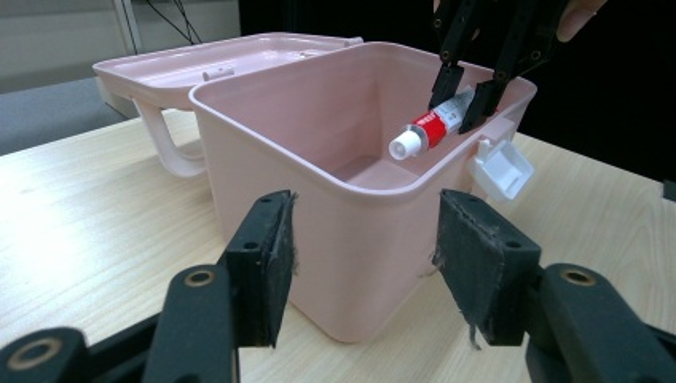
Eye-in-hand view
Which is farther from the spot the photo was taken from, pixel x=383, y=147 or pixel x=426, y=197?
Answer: pixel x=383, y=147
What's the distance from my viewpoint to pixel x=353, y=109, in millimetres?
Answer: 358
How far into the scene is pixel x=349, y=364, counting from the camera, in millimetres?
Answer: 212
